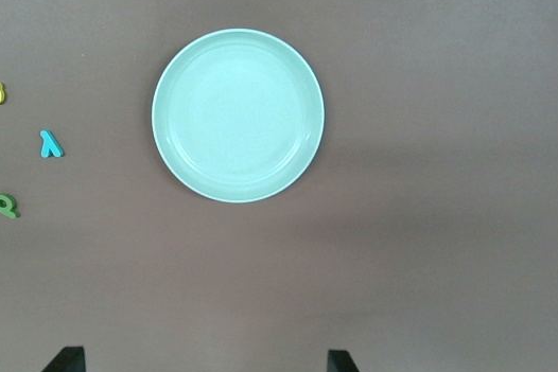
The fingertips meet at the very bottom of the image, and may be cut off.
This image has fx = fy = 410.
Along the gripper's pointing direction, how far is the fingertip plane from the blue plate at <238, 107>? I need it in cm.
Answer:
34.3
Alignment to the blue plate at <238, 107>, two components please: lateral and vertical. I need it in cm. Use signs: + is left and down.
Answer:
-1.5, -14.2
